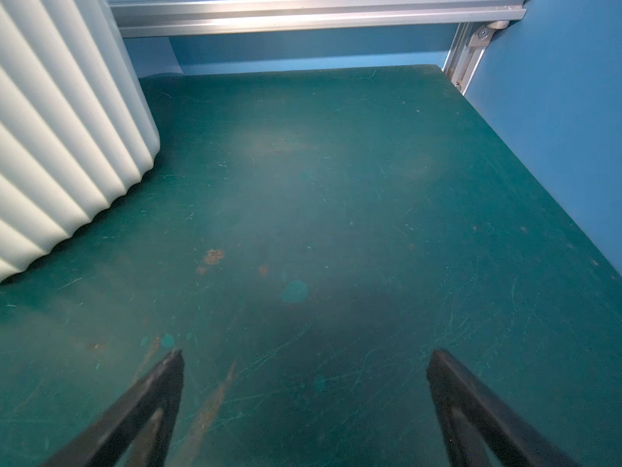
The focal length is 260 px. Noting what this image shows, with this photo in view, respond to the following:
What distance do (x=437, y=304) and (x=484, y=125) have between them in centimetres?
22.1

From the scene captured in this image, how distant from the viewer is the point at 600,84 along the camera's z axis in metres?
0.235

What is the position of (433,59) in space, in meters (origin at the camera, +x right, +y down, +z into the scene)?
(0.182, -0.243, 0.381)

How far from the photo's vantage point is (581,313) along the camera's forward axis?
0.183 metres

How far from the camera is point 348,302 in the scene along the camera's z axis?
0.184 metres

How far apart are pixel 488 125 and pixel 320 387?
1.007 ft

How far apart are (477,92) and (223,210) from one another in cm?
39.5

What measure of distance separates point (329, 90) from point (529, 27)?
23.5 centimetres

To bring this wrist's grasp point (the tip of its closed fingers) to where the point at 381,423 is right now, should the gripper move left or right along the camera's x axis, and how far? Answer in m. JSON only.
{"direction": "right", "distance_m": 0.042}

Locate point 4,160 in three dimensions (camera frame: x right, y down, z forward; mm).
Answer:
(-170, -38, 136)

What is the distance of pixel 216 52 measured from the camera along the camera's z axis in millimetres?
342

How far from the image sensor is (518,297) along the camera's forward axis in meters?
0.188

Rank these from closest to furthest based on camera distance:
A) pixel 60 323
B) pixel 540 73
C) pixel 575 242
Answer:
pixel 60 323 < pixel 575 242 < pixel 540 73

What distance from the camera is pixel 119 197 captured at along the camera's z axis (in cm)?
23.0

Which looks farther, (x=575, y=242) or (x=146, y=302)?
(x=575, y=242)

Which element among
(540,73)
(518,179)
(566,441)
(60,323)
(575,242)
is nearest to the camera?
(566,441)

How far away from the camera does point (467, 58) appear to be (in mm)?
365

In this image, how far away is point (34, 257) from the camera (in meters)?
0.181

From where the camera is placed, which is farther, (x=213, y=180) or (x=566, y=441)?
(x=213, y=180)

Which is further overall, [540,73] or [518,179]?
[540,73]

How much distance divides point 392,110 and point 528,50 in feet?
0.539

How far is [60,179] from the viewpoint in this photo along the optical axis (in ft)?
0.546

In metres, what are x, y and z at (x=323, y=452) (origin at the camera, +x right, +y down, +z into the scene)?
(0.006, 0.103, 0.141)

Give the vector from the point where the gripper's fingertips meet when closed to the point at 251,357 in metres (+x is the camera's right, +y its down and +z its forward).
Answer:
(-0.032, 0.026, 0.066)

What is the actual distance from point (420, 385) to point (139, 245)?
0.216 meters

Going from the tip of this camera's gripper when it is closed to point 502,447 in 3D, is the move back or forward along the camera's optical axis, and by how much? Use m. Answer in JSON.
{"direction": "back", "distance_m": 0.029}

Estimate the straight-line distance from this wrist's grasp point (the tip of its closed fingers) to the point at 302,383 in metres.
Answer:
0.070
